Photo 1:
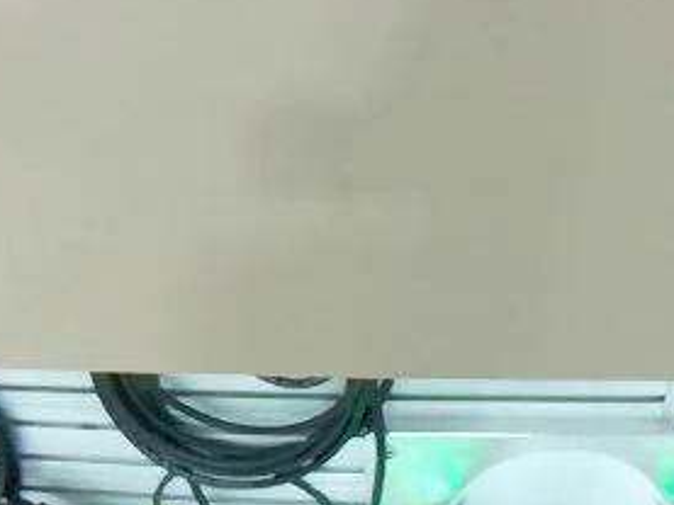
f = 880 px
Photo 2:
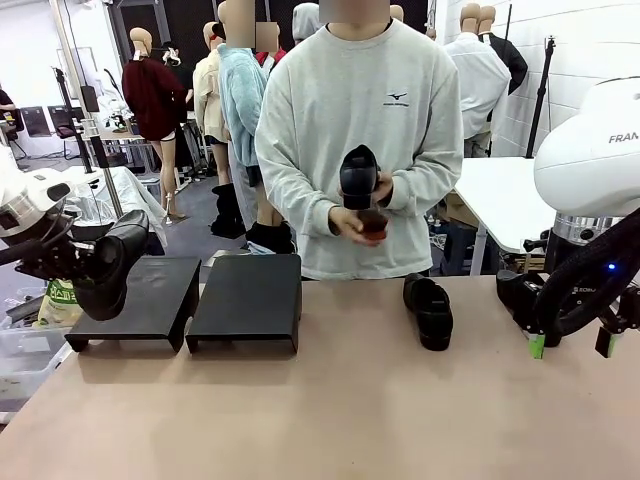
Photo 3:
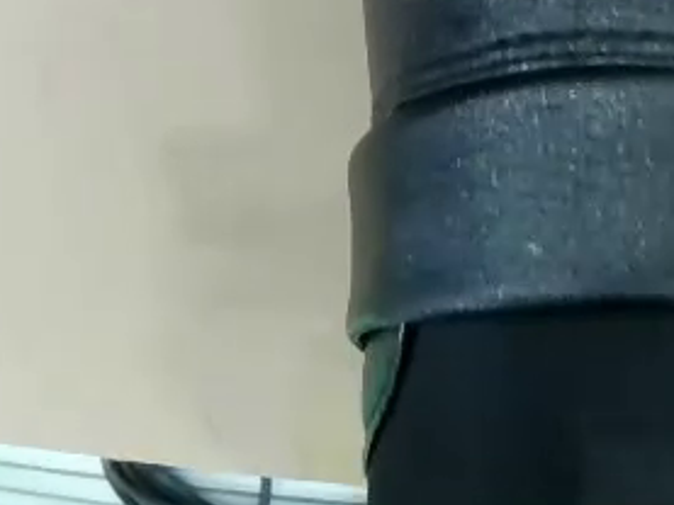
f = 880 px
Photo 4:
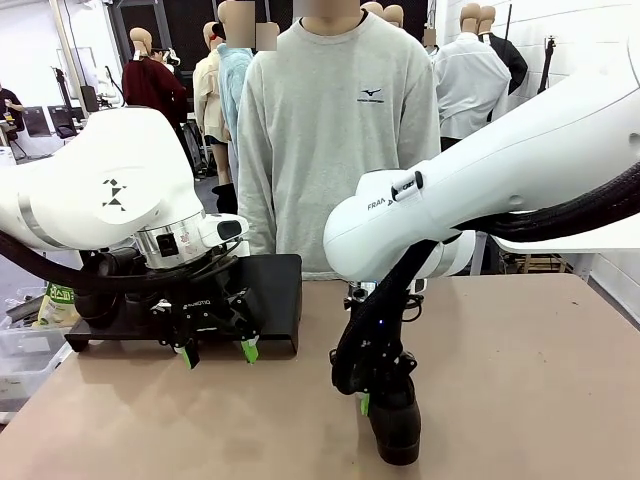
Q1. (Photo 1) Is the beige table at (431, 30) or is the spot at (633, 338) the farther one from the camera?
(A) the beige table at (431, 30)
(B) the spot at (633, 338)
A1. (B)

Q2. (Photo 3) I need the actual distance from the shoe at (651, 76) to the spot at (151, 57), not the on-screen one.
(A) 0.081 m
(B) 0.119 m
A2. (B)

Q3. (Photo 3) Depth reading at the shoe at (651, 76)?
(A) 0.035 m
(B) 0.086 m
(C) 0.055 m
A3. (B)

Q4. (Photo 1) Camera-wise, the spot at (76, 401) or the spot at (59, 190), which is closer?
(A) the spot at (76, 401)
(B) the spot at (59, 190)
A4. (B)

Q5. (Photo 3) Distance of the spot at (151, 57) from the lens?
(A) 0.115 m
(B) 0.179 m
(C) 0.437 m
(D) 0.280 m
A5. (B)

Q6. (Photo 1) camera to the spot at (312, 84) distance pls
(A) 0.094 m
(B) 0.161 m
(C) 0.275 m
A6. (C)

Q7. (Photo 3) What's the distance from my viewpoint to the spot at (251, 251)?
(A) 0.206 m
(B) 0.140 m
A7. (A)

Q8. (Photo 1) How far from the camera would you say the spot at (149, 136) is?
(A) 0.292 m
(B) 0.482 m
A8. (A)

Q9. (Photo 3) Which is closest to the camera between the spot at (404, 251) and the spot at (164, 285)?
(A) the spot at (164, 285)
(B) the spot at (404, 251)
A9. (B)

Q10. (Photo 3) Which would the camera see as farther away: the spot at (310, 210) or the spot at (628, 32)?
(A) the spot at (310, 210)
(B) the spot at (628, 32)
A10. (A)

